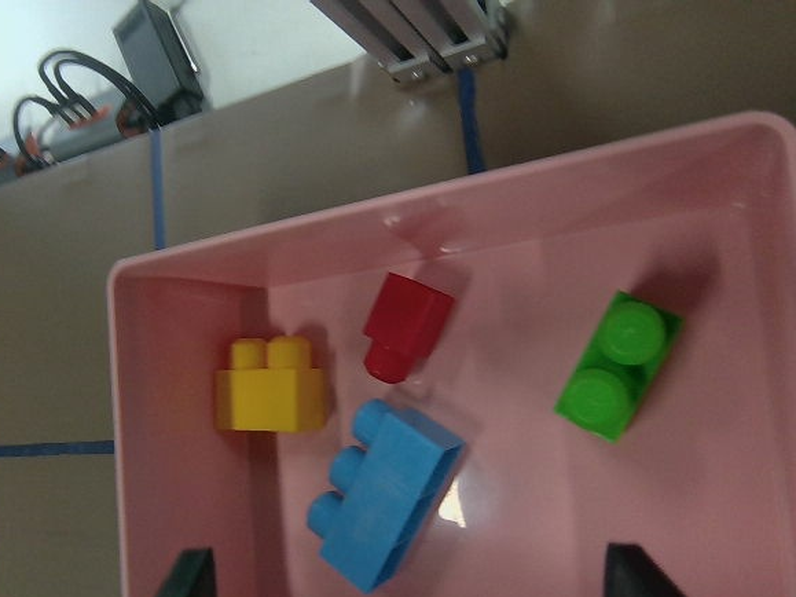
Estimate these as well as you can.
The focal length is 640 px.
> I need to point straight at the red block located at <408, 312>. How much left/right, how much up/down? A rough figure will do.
14 millimeters right; 48 millimeters up
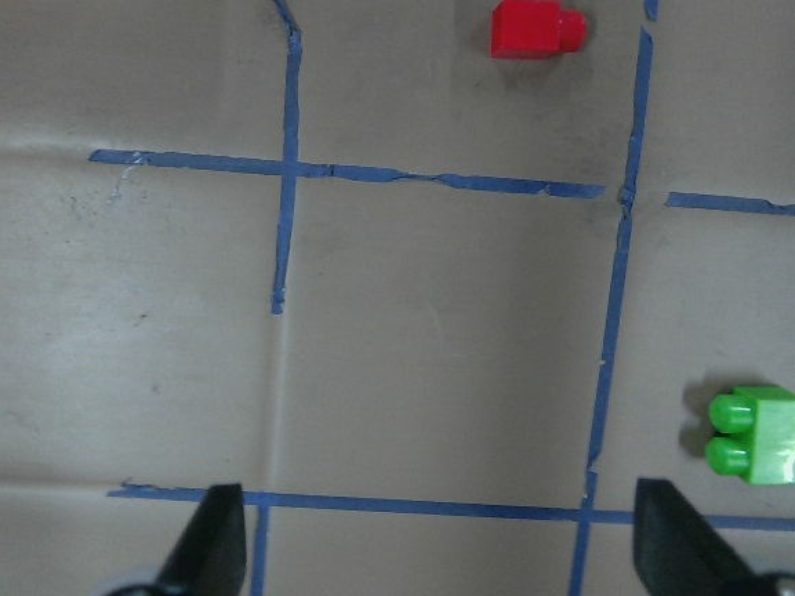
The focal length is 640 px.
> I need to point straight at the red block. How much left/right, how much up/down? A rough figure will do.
74 millimeters right; 180 millimeters up
